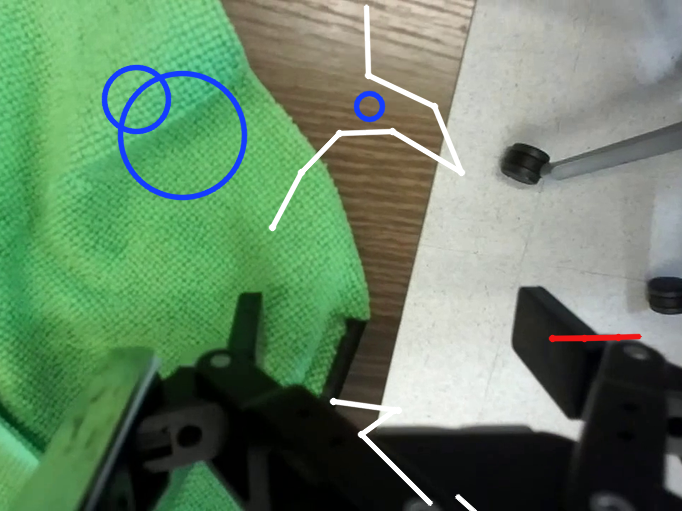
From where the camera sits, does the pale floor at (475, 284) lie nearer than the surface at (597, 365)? No
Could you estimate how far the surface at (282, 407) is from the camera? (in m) Roughly 0.094 meters
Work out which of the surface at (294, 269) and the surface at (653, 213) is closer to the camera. The surface at (294, 269)
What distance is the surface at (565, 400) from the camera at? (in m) Roughly 0.148 meters
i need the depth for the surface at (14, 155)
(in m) Roughly 0.154 meters
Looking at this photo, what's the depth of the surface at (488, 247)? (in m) Roughly 0.952 meters
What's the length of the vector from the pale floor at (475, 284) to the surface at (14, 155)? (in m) Roughly 0.880 meters
